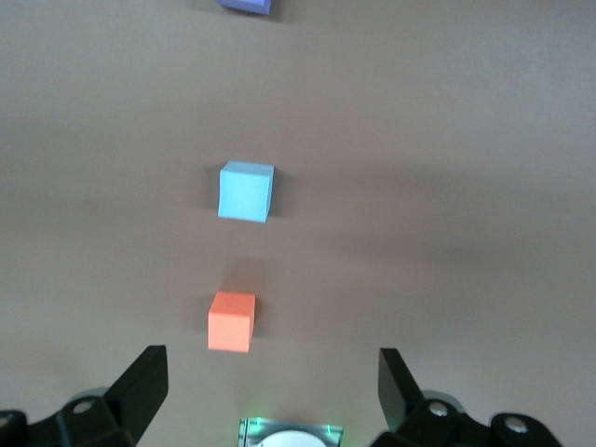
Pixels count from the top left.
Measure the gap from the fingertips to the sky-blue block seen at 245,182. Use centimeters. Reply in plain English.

The straight-line distance between the gripper tips and the sky-blue block seen at 245,182 is 30.8 cm.

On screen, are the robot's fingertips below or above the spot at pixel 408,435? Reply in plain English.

In the photo, the robot's fingertips are above the spot at pixel 408,435.

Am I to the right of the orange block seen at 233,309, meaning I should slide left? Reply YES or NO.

YES

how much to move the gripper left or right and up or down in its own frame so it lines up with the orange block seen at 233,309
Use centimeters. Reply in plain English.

In the tool frame, pointing the fingers straight at the orange block seen at 233,309 calls for a shift of 8.5 cm left and 10.7 cm down.

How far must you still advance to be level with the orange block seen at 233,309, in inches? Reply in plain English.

In the pointing direction, the distance still to close between the jaws and the orange block seen at 233,309 is 14.1 in.

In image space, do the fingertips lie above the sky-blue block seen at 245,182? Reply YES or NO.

NO.

